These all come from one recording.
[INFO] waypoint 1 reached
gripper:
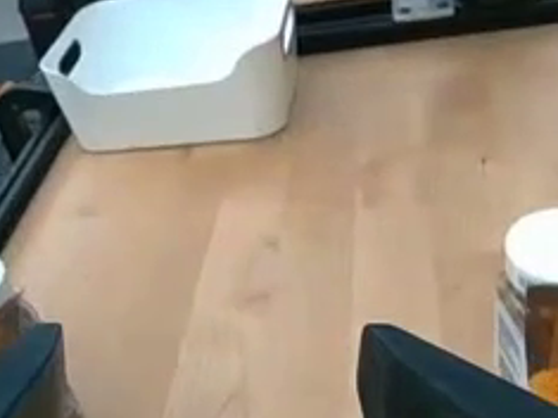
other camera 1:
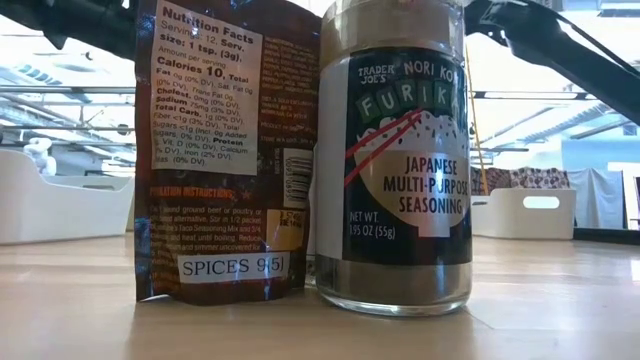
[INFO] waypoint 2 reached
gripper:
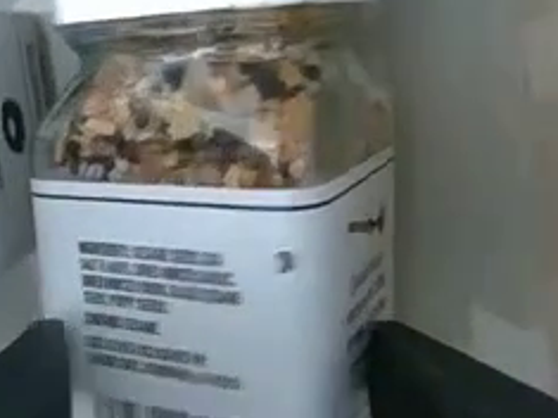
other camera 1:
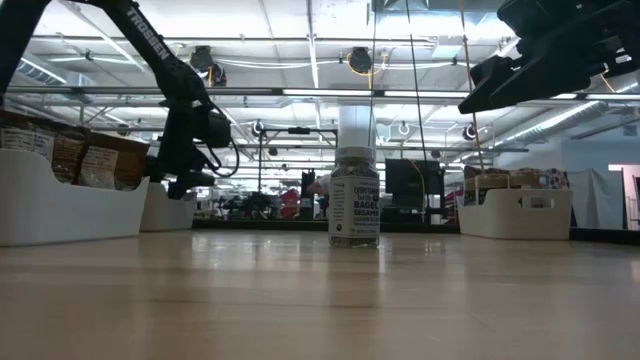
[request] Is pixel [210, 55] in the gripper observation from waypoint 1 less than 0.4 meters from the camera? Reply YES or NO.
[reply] NO
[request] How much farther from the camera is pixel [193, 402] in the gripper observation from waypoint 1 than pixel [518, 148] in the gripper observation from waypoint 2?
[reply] 0.275 meters
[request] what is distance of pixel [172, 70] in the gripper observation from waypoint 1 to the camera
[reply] 0.695 meters
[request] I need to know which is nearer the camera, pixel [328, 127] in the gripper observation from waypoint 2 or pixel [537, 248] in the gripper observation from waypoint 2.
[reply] pixel [328, 127] in the gripper observation from waypoint 2
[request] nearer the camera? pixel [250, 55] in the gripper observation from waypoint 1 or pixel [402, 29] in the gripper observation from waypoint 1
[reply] pixel [250, 55] in the gripper observation from waypoint 1
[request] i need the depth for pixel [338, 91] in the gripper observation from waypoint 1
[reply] 0.652 meters
